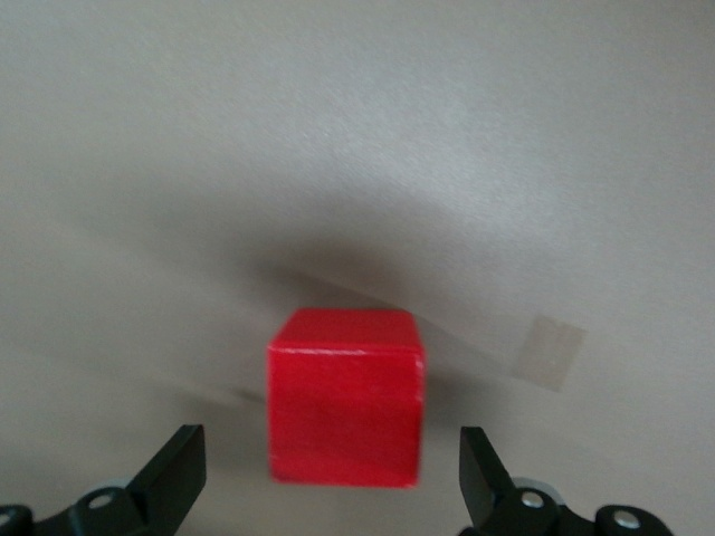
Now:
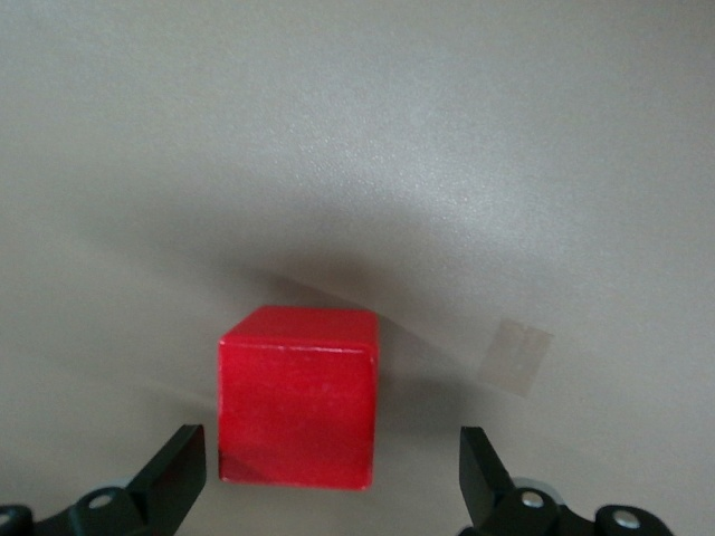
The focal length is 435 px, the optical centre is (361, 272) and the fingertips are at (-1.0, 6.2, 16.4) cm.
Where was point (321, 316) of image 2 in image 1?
[359, 317]
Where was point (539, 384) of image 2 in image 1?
[572, 379]
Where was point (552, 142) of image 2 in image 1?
[585, 139]
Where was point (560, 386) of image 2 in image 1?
[593, 381]
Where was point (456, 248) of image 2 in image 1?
[490, 247]
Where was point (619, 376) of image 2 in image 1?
[652, 370]
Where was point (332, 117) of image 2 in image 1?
[365, 120]
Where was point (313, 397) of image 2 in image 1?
[361, 400]
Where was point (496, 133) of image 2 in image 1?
[529, 132]
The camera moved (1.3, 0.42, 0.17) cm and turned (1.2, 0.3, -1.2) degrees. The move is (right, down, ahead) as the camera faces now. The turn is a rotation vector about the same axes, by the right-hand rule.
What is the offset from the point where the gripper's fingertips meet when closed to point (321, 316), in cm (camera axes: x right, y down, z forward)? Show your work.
Same point in image 1: (359, 317)
Lens distortion: small
Without the rotation = (359, 317) rotated by (-1.2, -0.3, 1.2) degrees = (356, 326)
Parallax in x = 356 - 321 = 35 px
Pixels from centre = 356 - 361 = -5 px
Depth = (focal length × move right - pixels from centre × move ahead) / parallax = (435 × 1.3 - (-5) × 0.17) / 35 = (565.5 - (-0.85)) / 35 = 566.35 / 35 = 16.2 cm
Right of the camera = (x - centre x) × depth / focal length = (321 - 361) × 16.2 / 435 = -1.5 cm
Down from the camera = (y - centre y) × depth / focal length = (316 - 272) × 16.2 / 435 = 1.6 cm
Offset = (right, down, depth) - fingertips = (-1.5, 1.6, 16.2) - (-1.0, 6.2, 16.4) = (-0.5, -4.6, -0.2) cm
Is that point where the fingertips would close? no
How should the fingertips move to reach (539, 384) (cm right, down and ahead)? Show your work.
Same point in image 1: (572, 379)
Lens distortion: small
Without the rotation = (572, 379) rotated by (-1.2, -0.3, 1.2) degrees = (568, 393)
Parallax in x = 568 - 539 = 29 px
Pixels from centre = 568 - 361 = 207 px
Depth = (focal length × move right - pixels from centre × move ahead) / parallax = (435 × 1.3 - 207 × 0.17) / 29 = (565.5 - 35.19) / 29 = 530.31 / 29 = 18.3 cm
Right of the camera = (x - centre x) × depth / focal length = (539 - 361) × 18.3 / 435 = 7.5 cm
Down from the camera = (y - centre y) × depth / focal length = (384 - 272) × 18.3 / 435 = 4.7 cm
Offset = (right, down, depth) - fingertips = (7.5, 4.7, 18.3) - (-1.0, 6.2, 16.4) = (8.5, -1.5, 1.9) cm
Is that point where the fingertips would close? no
